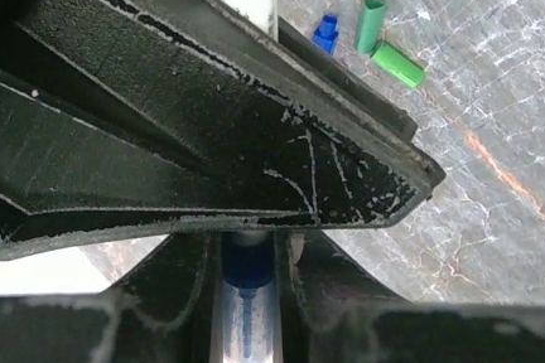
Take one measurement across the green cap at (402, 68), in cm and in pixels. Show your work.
Physical size ≈ 3.1 cm
Endpoints: (375, 49), (421, 81)
Size in the image = √((421 - 375)² + (81 - 49)²) = 56 px
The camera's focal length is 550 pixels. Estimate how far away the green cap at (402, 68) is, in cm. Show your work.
Depth = focal length × physical size / size in the image = 550 × 3.1 / 56 = 30.4 cm
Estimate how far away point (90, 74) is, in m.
0.094
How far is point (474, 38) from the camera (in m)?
0.283
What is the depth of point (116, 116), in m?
0.094
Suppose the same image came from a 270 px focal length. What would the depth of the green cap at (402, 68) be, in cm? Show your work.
Depth = focal length × physical size / size in the image = 270 × 3.1 / 56 = 14.9 cm
